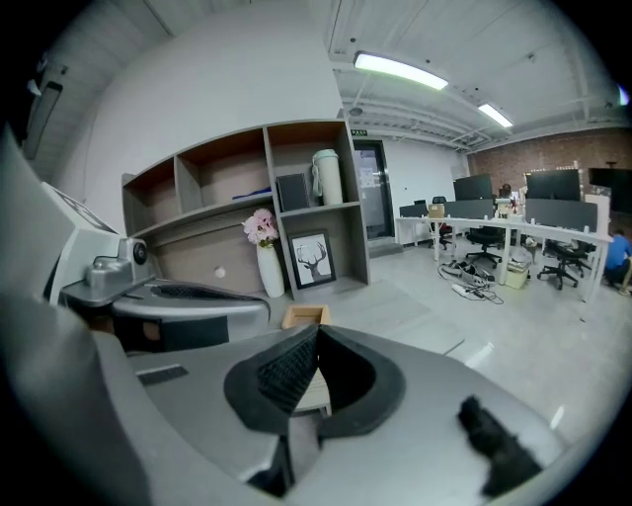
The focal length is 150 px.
### Find the distance between the spot at pixel (367, 309) and the camera.
36.2 cm

### I'm trying to tell which is farther from the camera, the spot at pixel (419, 254) or the spot at pixel (412, 292).
the spot at pixel (419, 254)

### What's the depth of the spot at pixel (185, 252) in this frame?
49.9 cm

### Give me the depth of the spot at pixel (443, 313).
108.2 cm

### Please give distance of the spot at pixel (367, 309) from the spot at pixel (440, 332).
17.9 cm

### What's the distance from my viewpoint to the spot at pixel (440, 332)?
22.6 cm

### Say the depth of the spot at pixel (205, 220).
47.8 cm

### Please give distance of the spot at pixel (412, 292) from the spot at pixel (205, 220).
195.9 cm

